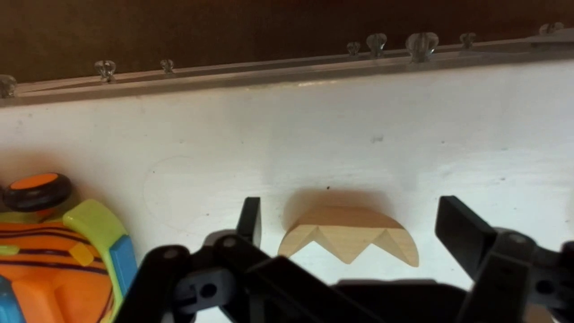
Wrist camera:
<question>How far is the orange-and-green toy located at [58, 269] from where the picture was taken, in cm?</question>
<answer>15.2</answer>
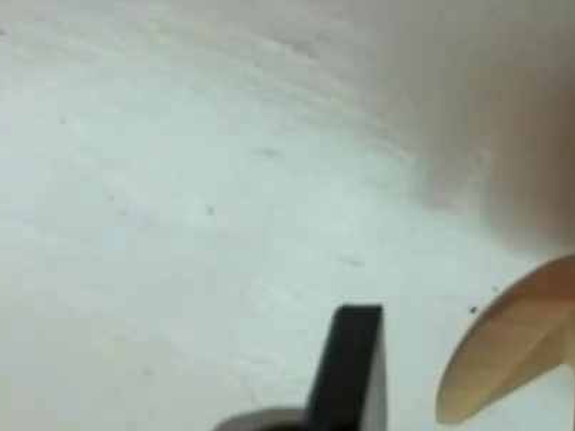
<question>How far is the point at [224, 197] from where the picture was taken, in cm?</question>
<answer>20.4</answer>
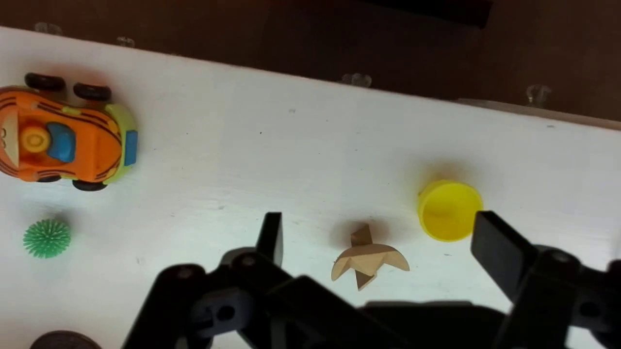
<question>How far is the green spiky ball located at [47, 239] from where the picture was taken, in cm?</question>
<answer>35.1</answer>
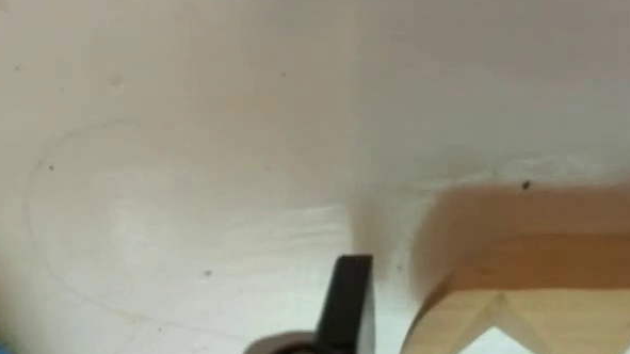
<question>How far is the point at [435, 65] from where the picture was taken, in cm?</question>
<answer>15.1</answer>
